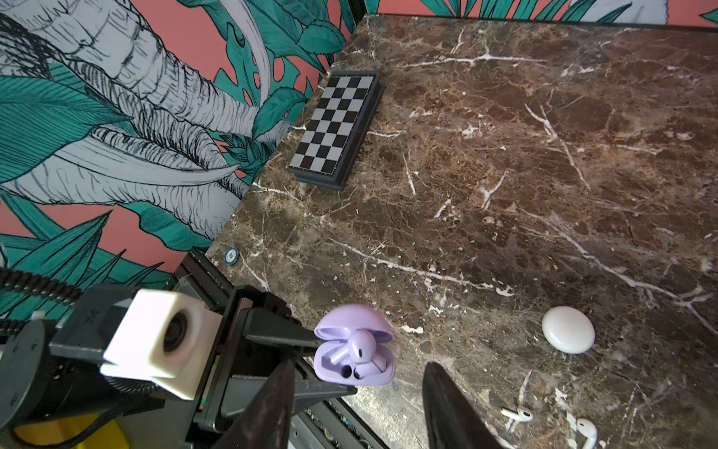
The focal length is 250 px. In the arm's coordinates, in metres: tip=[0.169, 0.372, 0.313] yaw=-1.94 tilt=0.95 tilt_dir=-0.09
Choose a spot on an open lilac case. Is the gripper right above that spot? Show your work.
Open lilac case: pixel (355, 350)
Going straight down, the gripper lands at: (391, 368)
Offset right in the image ≈ -0.017 m
Offset up in the image ≈ 0.008 m
Image right, in the arm's axes = (cos(yaw), sin(yaw)) = (cos(-1.94), sin(-1.94)) = (-0.361, -0.933)
Image up, in the arm's axes = (-sin(yaw), cos(yaw)) = (0.933, -0.361)
Move = offset right * image right + offset up * image up = -0.017 * (-0.361, -0.933) + 0.008 * (0.933, -0.361) = (0.014, 0.013) m
New position = tip + move = (0.169, 0.372) + (0.014, 0.013) = (0.183, 0.385) m
Length of the move = sqrt(0.014^2 + 0.013^2) = 0.019 m
Lined up (within 0.02 m)? 0.019 < 0.02, so yes
